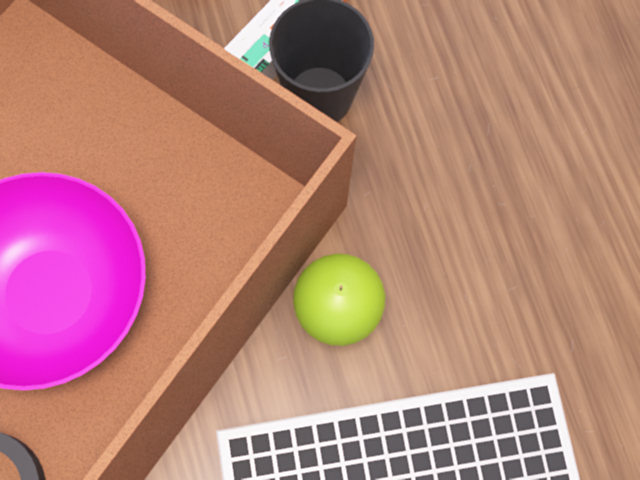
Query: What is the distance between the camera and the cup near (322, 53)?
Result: about 35.6 inches
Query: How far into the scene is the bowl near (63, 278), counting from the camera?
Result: about 33.8 inches
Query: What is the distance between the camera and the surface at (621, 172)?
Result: about 35.6 inches
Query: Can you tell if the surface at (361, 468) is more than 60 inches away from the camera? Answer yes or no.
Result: no
